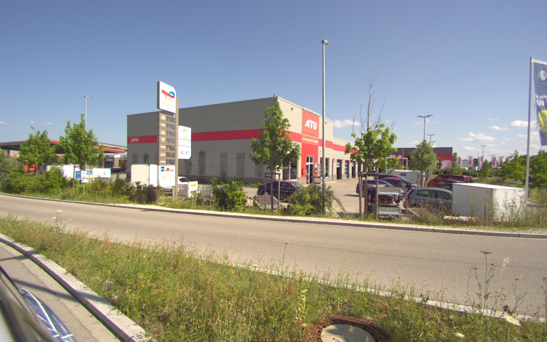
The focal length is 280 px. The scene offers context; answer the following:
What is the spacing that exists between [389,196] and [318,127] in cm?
2543

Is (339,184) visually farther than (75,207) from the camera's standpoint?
Yes

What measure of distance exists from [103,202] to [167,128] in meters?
5.05

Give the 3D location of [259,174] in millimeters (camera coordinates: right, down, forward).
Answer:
(-974, 500, 29607)

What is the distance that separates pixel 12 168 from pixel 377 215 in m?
31.5

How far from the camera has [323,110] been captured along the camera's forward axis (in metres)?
12.5

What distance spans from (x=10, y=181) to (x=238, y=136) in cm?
1984

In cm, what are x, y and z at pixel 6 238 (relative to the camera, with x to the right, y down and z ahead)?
(-614, 154, 664)

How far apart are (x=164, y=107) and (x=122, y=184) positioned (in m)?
5.47

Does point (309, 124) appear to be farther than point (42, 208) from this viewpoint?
Yes

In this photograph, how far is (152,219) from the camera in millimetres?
10027

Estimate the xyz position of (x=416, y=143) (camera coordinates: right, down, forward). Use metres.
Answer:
(17.29, -2.99, 33.31)

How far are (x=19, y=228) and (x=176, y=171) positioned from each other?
31.2 ft

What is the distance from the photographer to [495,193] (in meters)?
11.7

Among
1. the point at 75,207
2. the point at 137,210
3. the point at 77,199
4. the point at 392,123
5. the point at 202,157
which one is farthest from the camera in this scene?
the point at 202,157

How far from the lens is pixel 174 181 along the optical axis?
1594cm

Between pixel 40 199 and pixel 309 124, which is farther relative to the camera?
pixel 309 124

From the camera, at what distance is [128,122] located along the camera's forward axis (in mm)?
41251

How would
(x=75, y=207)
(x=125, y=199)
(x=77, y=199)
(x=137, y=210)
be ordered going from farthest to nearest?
(x=77, y=199) → (x=125, y=199) → (x=75, y=207) → (x=137, y=210)

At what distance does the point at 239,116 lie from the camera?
30962mm

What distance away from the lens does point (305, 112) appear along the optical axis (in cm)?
3466

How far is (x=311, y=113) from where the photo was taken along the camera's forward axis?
3609cm

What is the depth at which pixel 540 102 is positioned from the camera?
44.6 ft
